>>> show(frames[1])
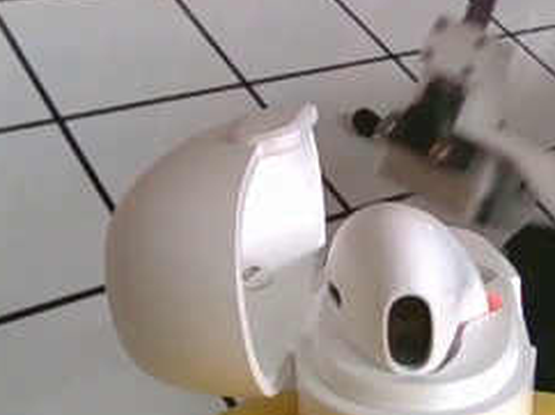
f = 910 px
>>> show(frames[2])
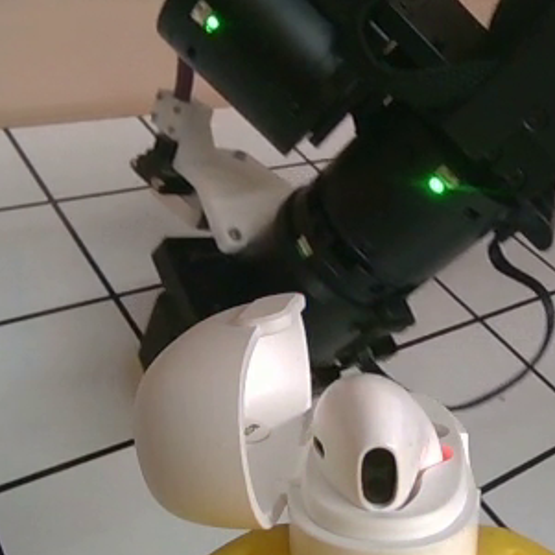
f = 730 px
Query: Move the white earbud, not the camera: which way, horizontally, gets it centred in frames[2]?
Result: left
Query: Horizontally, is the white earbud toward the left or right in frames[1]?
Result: right
